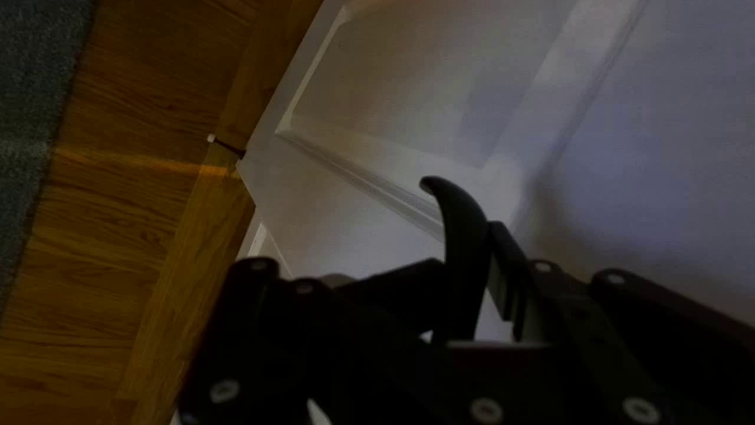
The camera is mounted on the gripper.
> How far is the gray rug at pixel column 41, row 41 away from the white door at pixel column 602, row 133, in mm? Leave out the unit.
943
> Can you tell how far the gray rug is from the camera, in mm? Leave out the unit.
767
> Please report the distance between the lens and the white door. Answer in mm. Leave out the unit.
195
